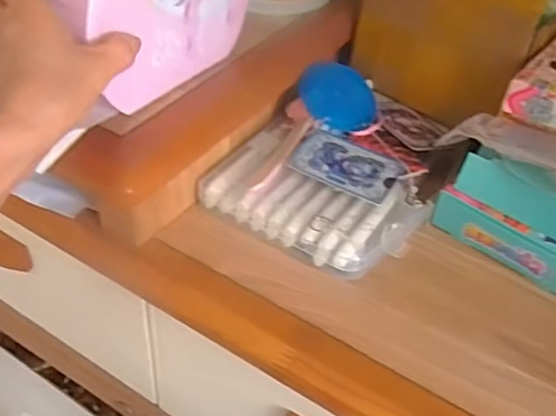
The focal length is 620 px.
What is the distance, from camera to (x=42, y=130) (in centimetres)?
36.1

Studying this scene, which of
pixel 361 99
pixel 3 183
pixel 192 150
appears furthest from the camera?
pixel 361 99

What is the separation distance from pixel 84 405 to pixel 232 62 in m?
0.469

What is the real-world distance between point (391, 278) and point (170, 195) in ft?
0.646

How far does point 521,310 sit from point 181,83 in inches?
13.07

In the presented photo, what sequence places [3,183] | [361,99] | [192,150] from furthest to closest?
[361,99] → [192,150] → [3,183]

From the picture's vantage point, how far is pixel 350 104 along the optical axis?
592 millimetres

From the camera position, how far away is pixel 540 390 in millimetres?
443

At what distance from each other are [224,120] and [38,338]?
1.418 feet

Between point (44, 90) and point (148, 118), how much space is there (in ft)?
0.444

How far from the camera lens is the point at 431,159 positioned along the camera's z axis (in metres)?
0.610

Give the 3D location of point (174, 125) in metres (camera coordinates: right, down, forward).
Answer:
(-0.083, -0.066, 0.504)

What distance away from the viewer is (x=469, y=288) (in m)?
0.505

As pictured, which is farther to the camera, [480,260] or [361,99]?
[361,99]

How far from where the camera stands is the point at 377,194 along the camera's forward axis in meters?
0.519

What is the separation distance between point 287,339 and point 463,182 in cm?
20.8

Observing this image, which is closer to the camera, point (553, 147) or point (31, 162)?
point (31, 162)

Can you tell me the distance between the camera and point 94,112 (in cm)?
48.3

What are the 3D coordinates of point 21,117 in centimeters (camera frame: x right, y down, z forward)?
(-14.2, -5.0, 35.2)

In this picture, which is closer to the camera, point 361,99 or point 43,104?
point 43,104

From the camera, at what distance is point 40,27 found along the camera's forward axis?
0.386 m

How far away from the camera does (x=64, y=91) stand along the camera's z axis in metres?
0.376

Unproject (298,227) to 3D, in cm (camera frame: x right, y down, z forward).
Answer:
(1.7, 1.6, 51.0)
